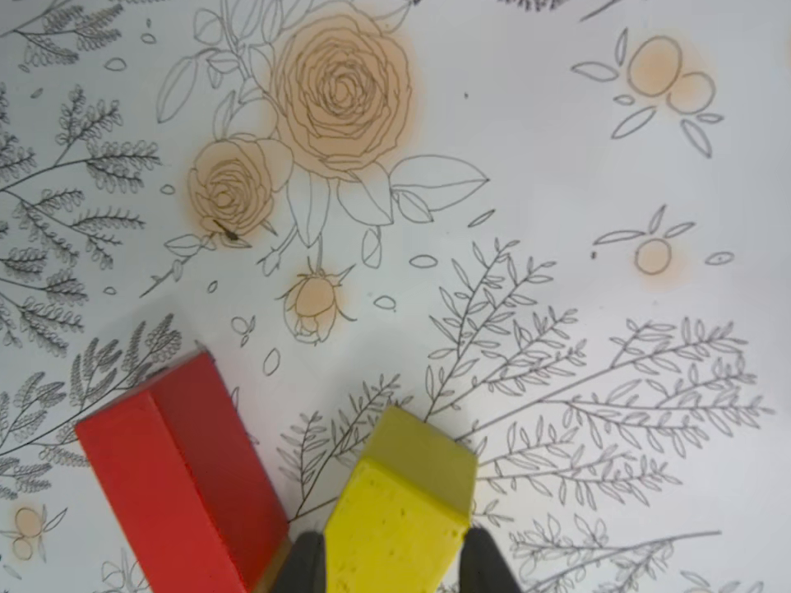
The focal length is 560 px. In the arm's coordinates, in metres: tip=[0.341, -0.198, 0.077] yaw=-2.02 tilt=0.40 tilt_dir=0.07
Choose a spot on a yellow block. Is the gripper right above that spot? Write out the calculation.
Yellow block: at (405, 503)
Where the gripper would land: (430, 405)
Offset right in the picture ≈ -0.002 m
Offset up in the picture ≈ -0.011 m
Picture right, in the arm's axes = (cos(yaw), sin(yaw)) = (cos(-2.02), sin(-2.02)) = (-0.434, -0.901)
Picture up, in the arm's axes = (-sin(yaw), cos(yaw)) = (0.901, -0.434)
Move = offset right × picture right + offset up × picture up = -0.002 × (-0.434, -0.901) + (-0.011) × (0.901, -0.434) = (-0.009, 0.007) m
Goal = tip + move = (0.341, -0.198) + (-0.009, 0.007) = (0.332, -0.191) m
Length of the move = √((-0.009)² + 0.007²) = 0.011 m
Lined up (within 0.02 m)? 0.011 < 0.02, so yes
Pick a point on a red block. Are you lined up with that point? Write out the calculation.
Red block: at (170, 452)
Where the gripper would land: (430, 405)
Offset right in the picture ≈ -0.065 m
Offset up in the picture ≈ -0.007 m
Picture right, in the arm's axes = (cos(yaw), sin(yaw)) = (cos(-2.02), sin(-2.02)) = (-0.434, -0.901)
Picture up, in the arm's axes = (-sin(yaw), cos(yaw)) = (0.901, -0.434)
Move = offset right × picture right + offset up × picture up = -0.065 × (-0.434, -0.901) + (-0.007) × (0.901, -0.434) = (0.022, 0.062) m
Goal = tip + move = (0.341, -0.198) + (0.022, 0.062) = (0.363, -0.136) m
Length of the move = √(0.022² + 0.062²) = 0.066 m
Lined up (within 0.02 m)? 0.066 ≥ 0.02, so no
